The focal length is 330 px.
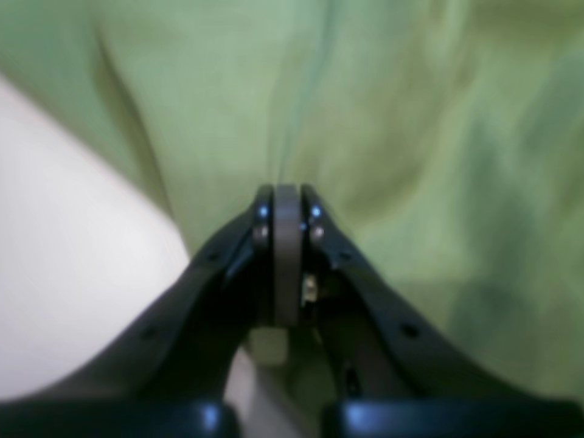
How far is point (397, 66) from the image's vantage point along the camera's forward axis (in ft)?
0.473

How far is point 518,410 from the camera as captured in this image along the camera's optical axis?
39 mm

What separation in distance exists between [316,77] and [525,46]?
0.096 metres

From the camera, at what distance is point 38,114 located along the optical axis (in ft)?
0.434

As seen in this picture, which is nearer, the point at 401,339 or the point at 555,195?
the point at 401,339

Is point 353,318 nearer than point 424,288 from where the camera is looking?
Yes

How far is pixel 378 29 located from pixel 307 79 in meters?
0.039

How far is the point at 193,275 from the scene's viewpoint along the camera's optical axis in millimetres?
78

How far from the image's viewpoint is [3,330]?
11.9cm

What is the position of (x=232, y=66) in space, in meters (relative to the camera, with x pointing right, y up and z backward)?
(-0.025, 0.065, -0.141)

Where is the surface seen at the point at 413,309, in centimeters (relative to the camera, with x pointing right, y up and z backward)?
(2.5, -1.9, -6.9)

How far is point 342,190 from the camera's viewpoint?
12.9 centimetres

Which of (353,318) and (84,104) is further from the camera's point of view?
(84,104)

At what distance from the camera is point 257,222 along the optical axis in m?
0.097

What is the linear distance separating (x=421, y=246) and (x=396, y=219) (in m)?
0.013

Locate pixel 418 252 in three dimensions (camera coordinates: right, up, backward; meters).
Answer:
(0.047, -0.013, -0.124)

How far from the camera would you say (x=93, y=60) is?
5.41 inches

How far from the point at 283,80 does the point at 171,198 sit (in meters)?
0.067

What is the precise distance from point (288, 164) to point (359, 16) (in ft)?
0.243

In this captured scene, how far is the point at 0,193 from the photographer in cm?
12.6

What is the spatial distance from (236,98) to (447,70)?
0.302 feet
